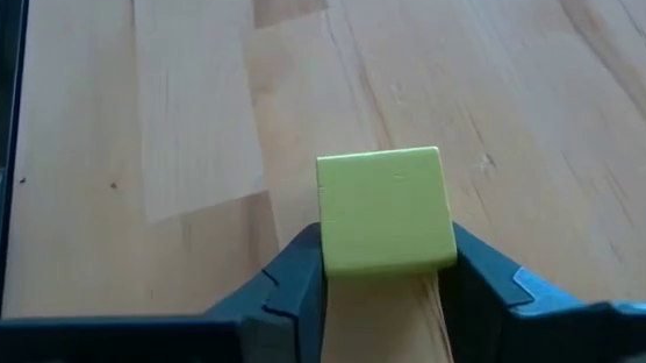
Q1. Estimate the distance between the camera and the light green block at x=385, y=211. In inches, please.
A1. Approx. 3.4 inches.

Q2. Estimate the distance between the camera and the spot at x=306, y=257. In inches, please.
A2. Approx. 3.3 inches.

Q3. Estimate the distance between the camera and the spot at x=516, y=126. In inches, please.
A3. Approx. 4.8 inches.

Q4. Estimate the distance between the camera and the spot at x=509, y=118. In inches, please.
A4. Approx. 4.9 inches.

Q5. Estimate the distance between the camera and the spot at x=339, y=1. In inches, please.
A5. Approx. 6.0 inches.

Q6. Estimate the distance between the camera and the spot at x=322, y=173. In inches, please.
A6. Approx. 3.6 inches.

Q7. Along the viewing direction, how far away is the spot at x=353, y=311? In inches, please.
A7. Approx. 4.3 inches.

